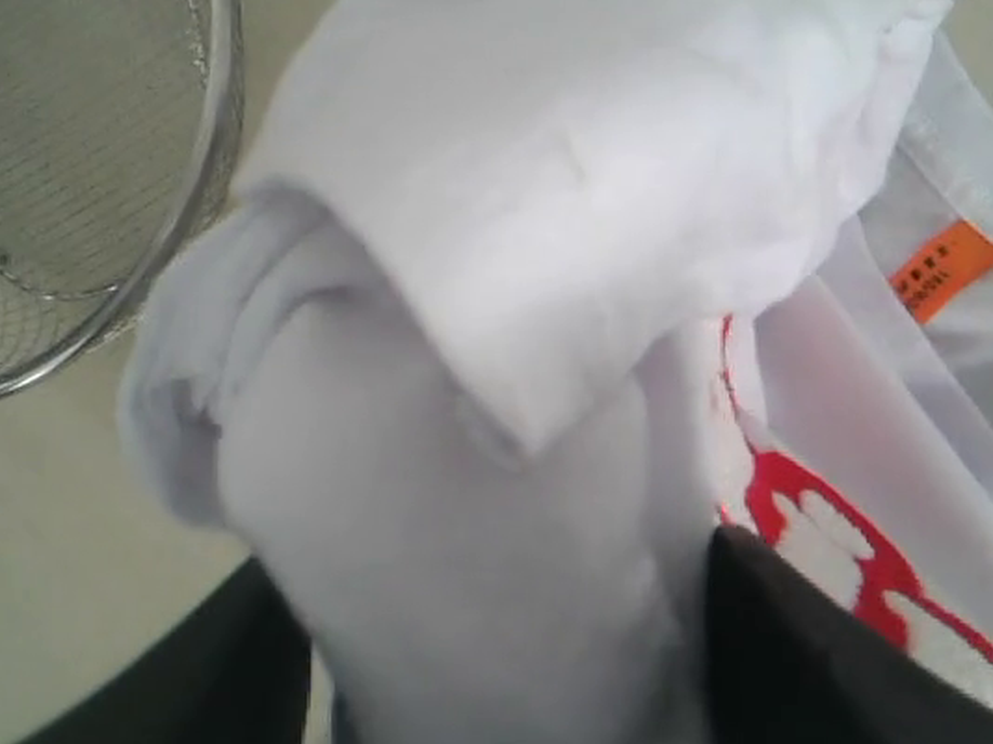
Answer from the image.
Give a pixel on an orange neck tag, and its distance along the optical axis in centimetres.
[945, 270], 24.8 cm
